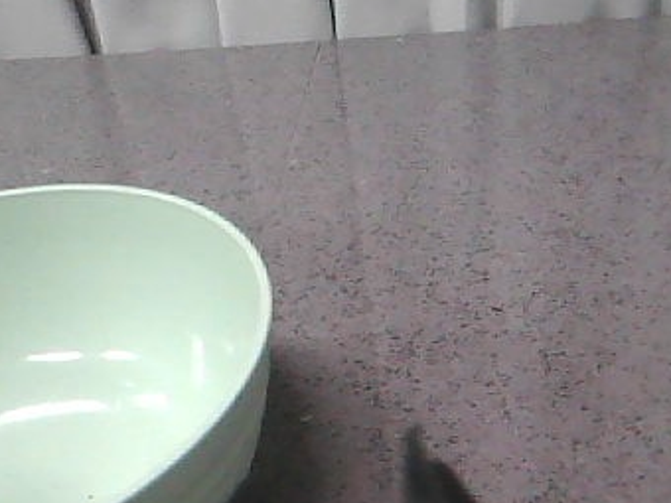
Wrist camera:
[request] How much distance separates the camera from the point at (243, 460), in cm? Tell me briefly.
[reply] The z-distance from the camera to the point at (243, 460) is 30.0 cm.
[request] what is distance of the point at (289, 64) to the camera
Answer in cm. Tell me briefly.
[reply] Along the camera's viewing axis, the point at (289, 64) is 73.9 cm out.
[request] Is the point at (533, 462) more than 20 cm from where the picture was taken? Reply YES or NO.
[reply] YES
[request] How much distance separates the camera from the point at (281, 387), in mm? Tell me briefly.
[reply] Seen from the camera, the point at (281, 387) lies at a depth of 425 mm.
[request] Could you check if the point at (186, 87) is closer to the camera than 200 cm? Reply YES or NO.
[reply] YES
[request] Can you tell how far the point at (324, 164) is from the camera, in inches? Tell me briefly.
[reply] The camera sees the point at (324, 164) at a depth of 23.5 in.
